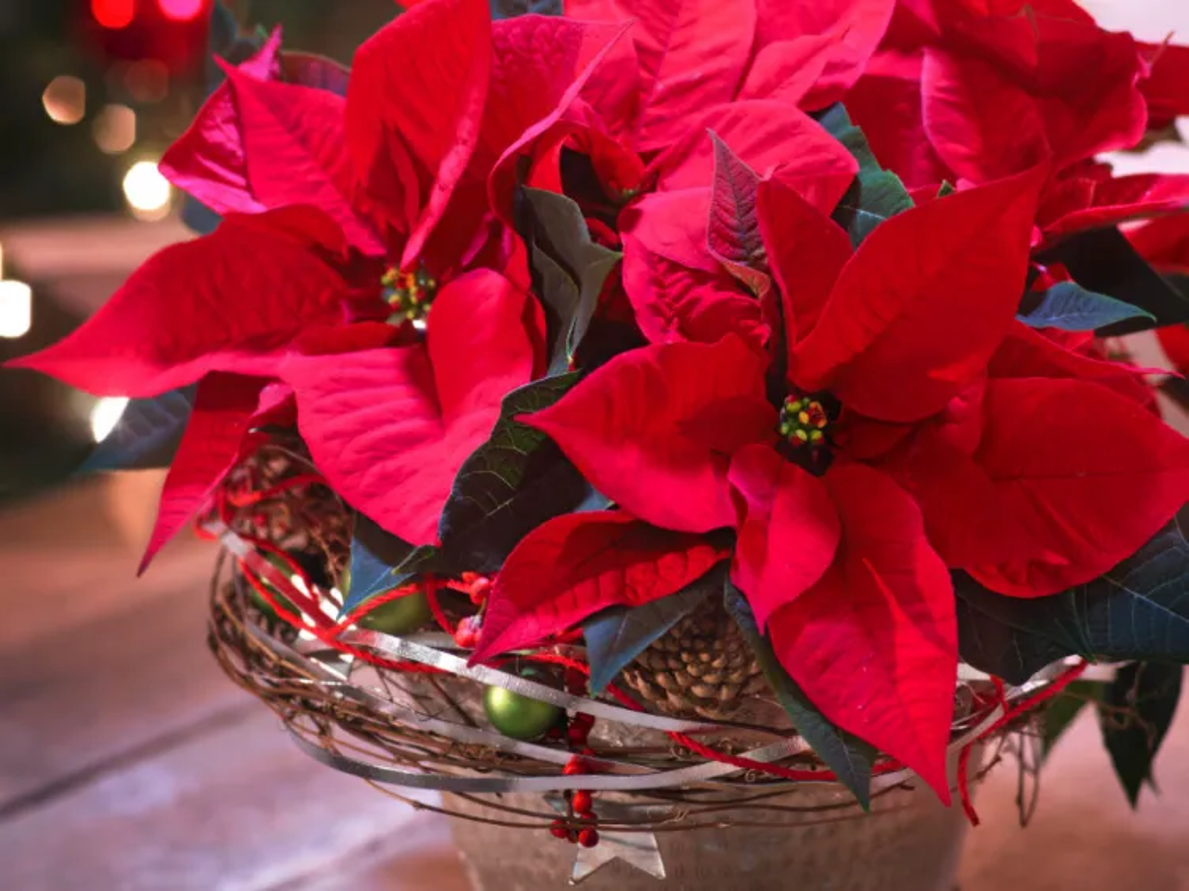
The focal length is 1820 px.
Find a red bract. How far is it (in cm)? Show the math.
Location: (585, 574)
Opposite edges: (484, 615), (703, 539)
Size in pixels = √((703 - 484)² + (615 - 539)²) = 232 px
Physical size ≈ 7.4 cm
Distance from the camera = focal length · physical size / size in pixels = 1820 · 7.4 / 232 = 58.1 cm
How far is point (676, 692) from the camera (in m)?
0.620
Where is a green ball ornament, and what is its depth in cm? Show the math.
Location: (519, 714)
Opposite edges: (484, 703), (555, 725)
Size in pixels = √((555 - 484)² + (725 - 703)²) = 74 px
Physical size ≈ 2.7 cm
Distance from the camera = focal length · physical size / size in pixels = 1820 · 2.7 / 74 = 66.4 cm
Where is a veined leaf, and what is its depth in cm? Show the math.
Location: (804, 711)
Opposite edges: (726, 584), (869, 806)
Size in pixels = √((869 - 726)² + (806 - 584)²) = 264 px
Physical size ≈ 8.2 cm
Distance from the camera = focal length · physical size / size in pixels = 1820 · 8.2 / 264 = 56.5 cm
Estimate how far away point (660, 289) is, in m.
0.591
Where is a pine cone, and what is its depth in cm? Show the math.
Location: (698, 668)
Opposite edges: (625, 682), (752, 655)
Size in pixels = √((752 - 625)² + (682 - 655)²) = 130 px
Physical size ≈ 4.4 cm
Distance from the camera = focal length · physical size / size in pixels = 1820 · 4.4 / 130 = 61.6 cm
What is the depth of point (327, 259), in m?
0.679
